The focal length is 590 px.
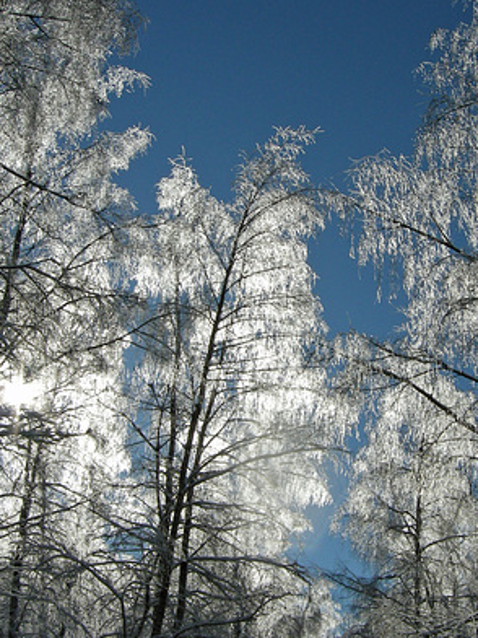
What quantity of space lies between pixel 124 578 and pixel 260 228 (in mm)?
5318

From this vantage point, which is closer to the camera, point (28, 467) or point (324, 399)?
point (324, 399)

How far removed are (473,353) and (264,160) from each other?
18.3 ft

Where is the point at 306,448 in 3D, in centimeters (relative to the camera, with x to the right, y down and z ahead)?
(86, 164, 739)

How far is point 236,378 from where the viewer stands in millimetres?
8283

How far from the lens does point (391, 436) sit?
26.4 feet

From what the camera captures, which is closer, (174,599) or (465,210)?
(465,210)

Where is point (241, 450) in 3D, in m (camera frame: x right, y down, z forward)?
(0.04, 1.87, 8.41)

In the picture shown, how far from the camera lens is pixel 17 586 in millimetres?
7443

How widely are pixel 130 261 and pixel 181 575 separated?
4359 millimetres

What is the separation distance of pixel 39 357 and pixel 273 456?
3.46 m

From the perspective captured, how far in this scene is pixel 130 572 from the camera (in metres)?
6.72

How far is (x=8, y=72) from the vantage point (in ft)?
14.9

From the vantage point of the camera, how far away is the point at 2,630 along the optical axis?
6.04 meters

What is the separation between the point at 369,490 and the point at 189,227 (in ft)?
27.3

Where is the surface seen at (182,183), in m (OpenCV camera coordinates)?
(-0.93, -2.30, 10.25)

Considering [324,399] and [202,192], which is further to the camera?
[202,192]

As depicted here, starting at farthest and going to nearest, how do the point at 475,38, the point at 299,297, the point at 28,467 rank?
the point at 299,297 > the point at 28,467 > the point at 475,38

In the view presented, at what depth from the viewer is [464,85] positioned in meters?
4.54

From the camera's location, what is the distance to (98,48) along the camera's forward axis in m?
5.66

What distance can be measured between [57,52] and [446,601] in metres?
5.81

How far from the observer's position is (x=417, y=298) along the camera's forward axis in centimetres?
514

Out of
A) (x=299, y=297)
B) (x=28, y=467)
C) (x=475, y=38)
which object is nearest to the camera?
(x=475, y=38)
